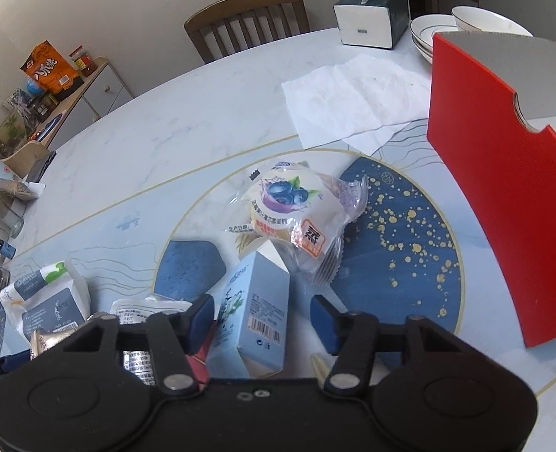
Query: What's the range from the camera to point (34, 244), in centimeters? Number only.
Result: 34.1
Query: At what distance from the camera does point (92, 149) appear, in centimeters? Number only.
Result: 43.1
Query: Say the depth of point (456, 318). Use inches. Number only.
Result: 6.0
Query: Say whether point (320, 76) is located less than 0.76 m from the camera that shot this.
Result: yes
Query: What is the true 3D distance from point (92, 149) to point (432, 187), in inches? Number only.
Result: 21.1
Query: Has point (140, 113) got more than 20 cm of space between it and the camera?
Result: yes
